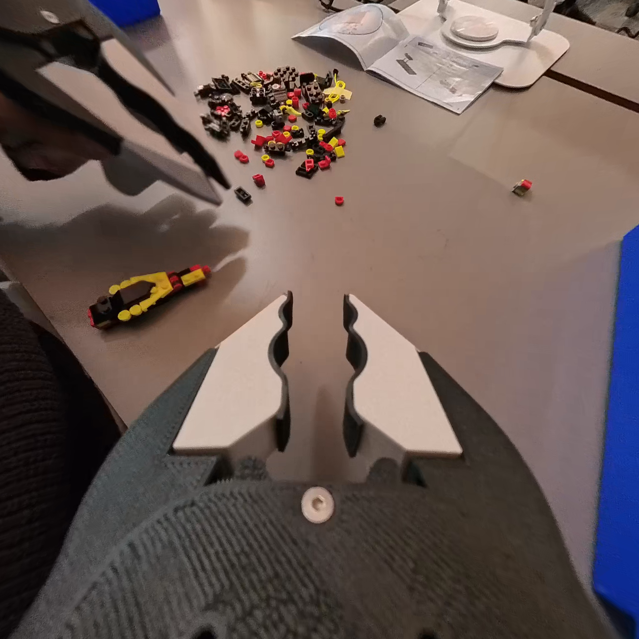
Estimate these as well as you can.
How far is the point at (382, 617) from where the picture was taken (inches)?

1.5

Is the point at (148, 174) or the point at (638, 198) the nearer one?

point at (148, 174)

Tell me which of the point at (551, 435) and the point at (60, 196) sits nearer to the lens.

point at (551, 435)

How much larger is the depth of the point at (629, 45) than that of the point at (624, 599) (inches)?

9.8

